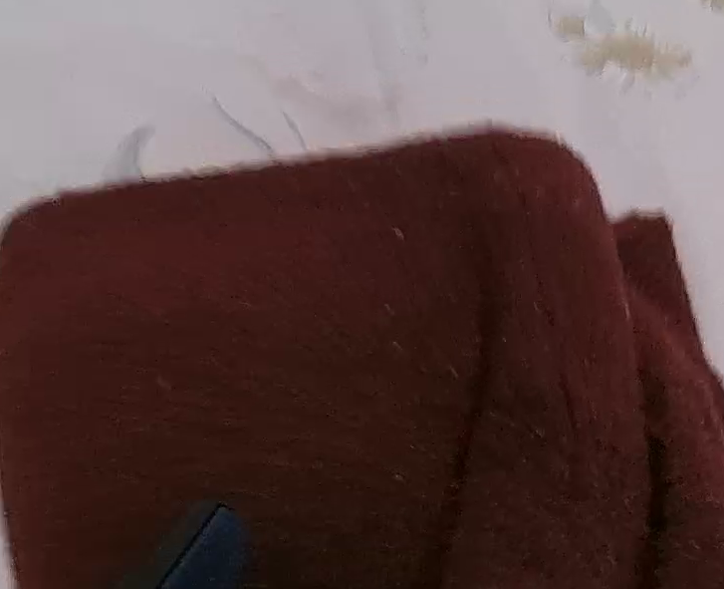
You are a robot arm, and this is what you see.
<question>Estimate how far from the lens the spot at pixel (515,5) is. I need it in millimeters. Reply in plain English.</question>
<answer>Measured from the camera, the spot at pixel (515,5) is 321 millimeters away.</answer>
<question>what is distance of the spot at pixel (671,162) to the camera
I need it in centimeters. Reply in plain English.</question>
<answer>From the lens, the spot at pixel (671,162) is about 27.8 centimeters away.</answer>
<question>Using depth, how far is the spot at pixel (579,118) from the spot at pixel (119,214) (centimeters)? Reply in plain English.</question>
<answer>The distance of the spot at pixel (579,118) from the spot at pixel (119,214) is about 21.9 centimeters.</answer>
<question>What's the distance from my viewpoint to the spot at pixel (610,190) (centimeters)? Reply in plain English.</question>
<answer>In this image, the depth of the spot at pixel (610,190) is roughly 26.9 centimeters.</answer>
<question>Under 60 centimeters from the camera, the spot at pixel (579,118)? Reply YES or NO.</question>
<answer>YES</answer>
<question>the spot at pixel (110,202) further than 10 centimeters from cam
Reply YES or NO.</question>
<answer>YES</answer>
